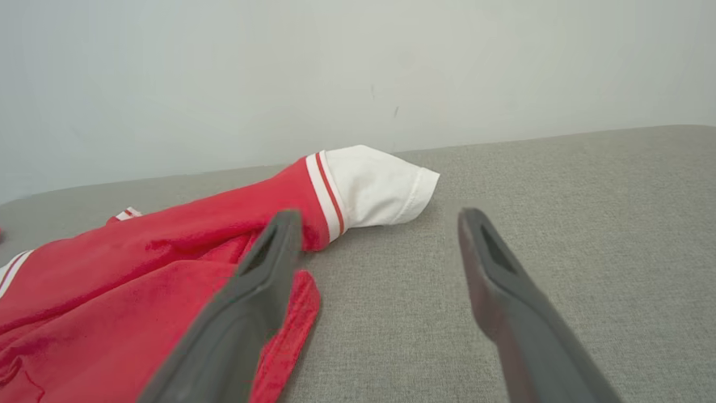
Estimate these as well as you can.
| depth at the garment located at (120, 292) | 26.9 centimetres. |
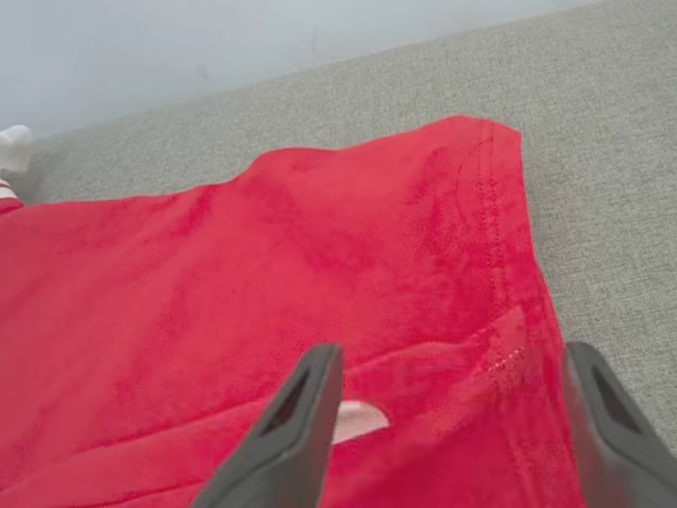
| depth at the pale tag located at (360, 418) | 17.8 centimetres. |
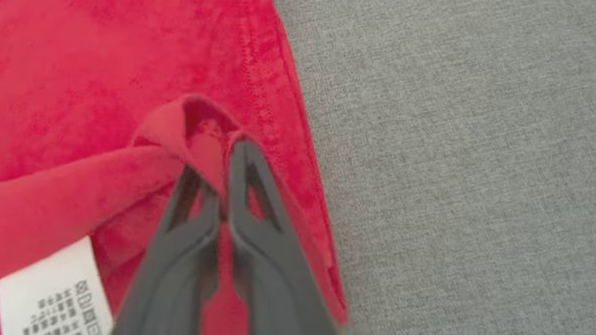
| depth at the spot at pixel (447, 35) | 22.4 centimetres. |
